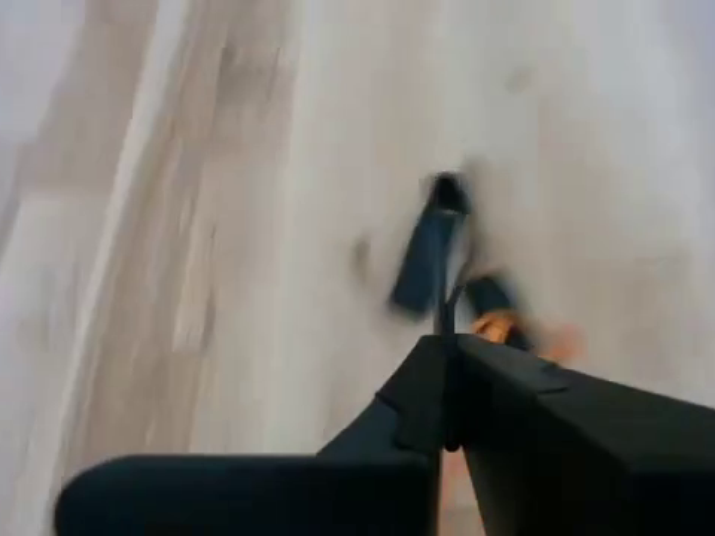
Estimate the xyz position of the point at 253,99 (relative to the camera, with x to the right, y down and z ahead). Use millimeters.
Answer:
(-57, -95, 276)

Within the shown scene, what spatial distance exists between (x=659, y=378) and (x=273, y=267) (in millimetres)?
183

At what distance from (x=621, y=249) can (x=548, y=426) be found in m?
0.200

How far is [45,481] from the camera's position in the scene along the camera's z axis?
201mm

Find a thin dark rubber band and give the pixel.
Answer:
[443,304]

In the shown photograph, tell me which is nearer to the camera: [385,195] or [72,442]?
[72,442]

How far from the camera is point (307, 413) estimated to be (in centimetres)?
20.6

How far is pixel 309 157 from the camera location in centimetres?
25.8

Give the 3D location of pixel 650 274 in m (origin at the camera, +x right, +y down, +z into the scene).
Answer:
(0.141, 0.003, 0.221)

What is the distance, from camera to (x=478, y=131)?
0.259 m

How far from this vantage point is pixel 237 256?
237mm

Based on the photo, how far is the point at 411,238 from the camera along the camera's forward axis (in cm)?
23.5

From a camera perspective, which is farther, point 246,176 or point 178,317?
point 246,176

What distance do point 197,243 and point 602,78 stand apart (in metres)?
0.244

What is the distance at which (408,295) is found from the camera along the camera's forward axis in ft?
0.727

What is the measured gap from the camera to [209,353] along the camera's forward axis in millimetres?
219

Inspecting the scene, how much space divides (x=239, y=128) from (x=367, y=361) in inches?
5.74

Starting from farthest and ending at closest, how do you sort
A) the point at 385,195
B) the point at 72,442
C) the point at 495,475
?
the point at 385,195, the point at 72,442, the point at 495,475
